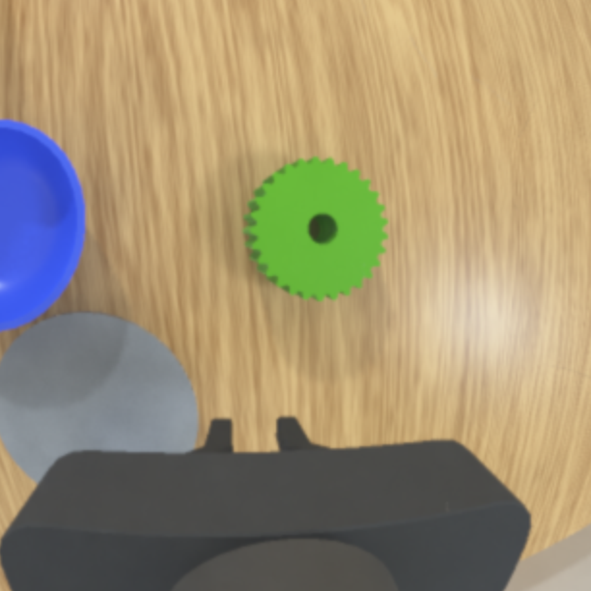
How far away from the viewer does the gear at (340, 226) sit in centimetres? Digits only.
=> 15.7
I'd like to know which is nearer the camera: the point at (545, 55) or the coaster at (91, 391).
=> coaster at (91, 391)
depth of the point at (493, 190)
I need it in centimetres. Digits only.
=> 19.8
